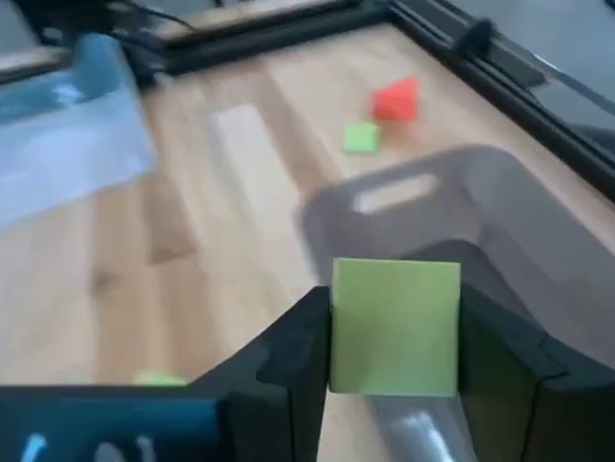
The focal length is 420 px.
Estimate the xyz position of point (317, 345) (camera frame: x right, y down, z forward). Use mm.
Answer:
(2, 22, 80)

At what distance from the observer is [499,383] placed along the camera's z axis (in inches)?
2.67

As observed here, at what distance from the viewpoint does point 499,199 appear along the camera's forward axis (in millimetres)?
266

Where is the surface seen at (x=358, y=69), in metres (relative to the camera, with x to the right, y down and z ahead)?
(0.061, -0.191, 0.488)

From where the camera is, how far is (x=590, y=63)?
6.444 ft

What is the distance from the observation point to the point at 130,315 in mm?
299

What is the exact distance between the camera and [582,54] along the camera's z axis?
2.024 meters

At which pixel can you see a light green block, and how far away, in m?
(396,325), 0.092 m

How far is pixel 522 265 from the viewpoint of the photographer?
0.263m

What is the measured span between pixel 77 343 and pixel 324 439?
0.179 meters

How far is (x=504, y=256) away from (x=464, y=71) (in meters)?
0.262

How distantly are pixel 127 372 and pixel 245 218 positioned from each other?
0.462 feet

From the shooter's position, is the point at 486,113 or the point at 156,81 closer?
the point at 486,113

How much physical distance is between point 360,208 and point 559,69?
223.3cm

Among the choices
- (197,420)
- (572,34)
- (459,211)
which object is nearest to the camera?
(197,420)

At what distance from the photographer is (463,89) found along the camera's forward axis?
439 millimetres

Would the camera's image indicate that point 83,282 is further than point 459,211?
Yes

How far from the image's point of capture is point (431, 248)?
0.296 metres
